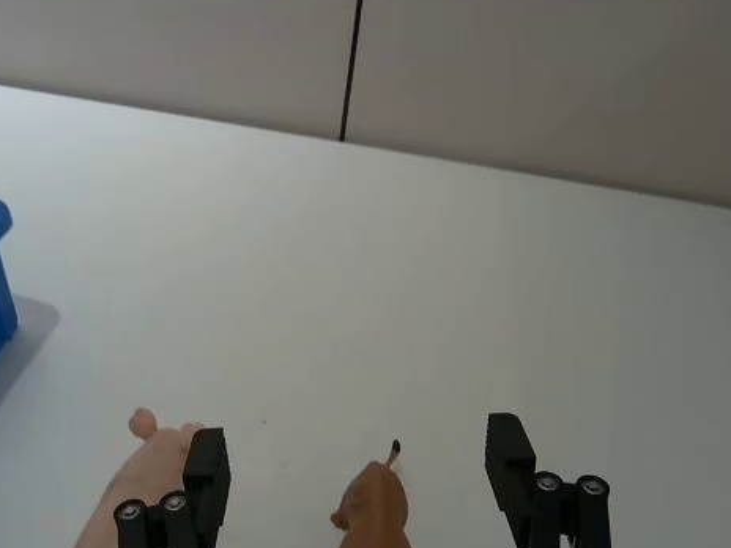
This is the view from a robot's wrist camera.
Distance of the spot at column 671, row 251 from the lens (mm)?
approximately 459 mm

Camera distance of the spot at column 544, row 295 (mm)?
approximately 403 mm

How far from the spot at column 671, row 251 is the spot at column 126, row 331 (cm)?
approximately 37.8 cm

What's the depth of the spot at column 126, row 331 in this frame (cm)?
approximately 32.8 cm

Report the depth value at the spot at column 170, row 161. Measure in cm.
approximately 46.0 cm

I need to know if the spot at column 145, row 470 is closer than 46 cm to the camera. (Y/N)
Y

